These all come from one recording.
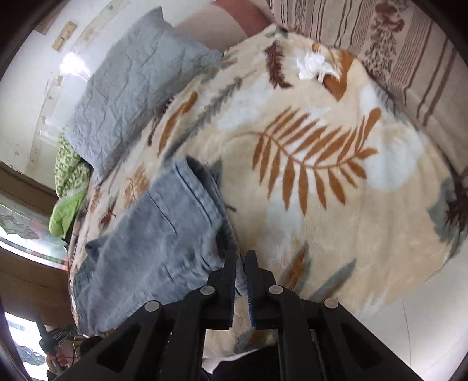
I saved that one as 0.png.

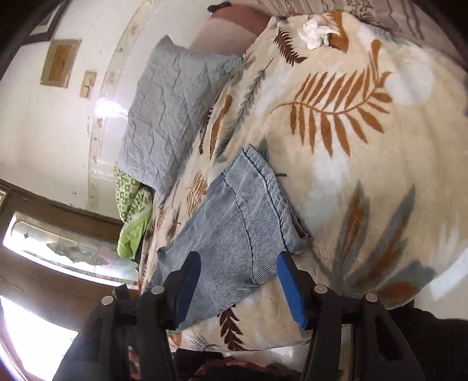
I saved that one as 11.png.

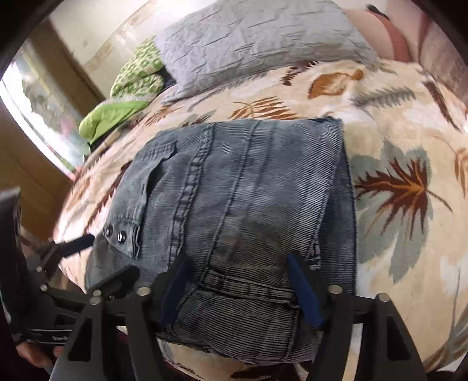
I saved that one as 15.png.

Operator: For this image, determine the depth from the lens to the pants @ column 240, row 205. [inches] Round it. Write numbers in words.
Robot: Five inches.
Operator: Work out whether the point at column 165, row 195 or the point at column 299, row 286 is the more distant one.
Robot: The point at column 165, row 195.
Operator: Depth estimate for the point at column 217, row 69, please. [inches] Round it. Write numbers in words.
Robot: Fourteen inches.
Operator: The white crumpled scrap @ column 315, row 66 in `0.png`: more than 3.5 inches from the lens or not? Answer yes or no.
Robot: Yes.
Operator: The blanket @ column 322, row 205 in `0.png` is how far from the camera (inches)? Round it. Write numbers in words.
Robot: Six inches.
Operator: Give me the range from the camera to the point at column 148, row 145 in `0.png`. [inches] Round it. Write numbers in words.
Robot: Sixteen inches.
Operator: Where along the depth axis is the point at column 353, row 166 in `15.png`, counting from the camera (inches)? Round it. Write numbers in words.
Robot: Five inches.
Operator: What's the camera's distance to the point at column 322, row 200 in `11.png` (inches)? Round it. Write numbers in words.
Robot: Six inches.
